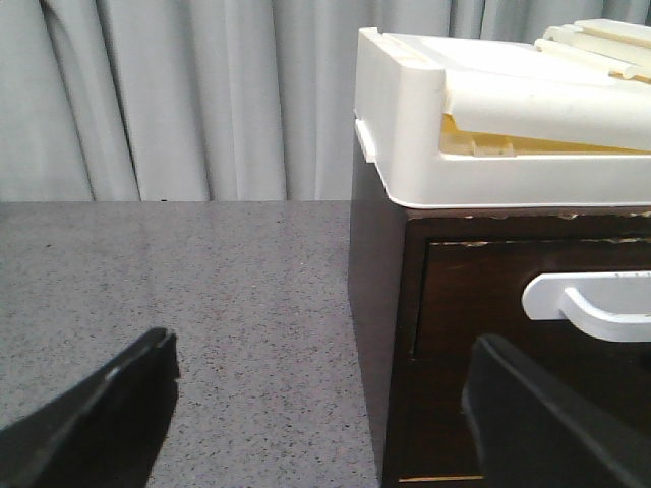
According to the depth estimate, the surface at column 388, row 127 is 0.288 m from the camera.
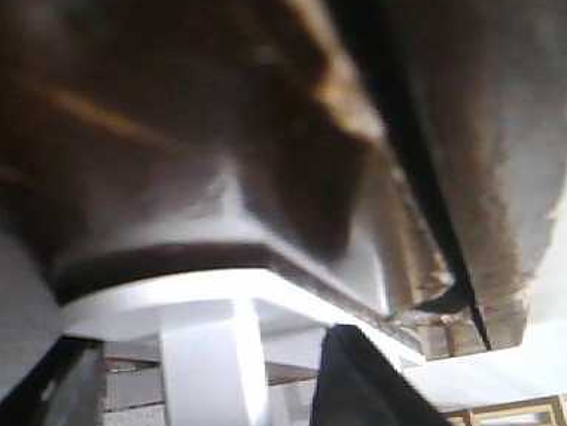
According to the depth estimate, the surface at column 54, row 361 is 0.096 m from the camera.
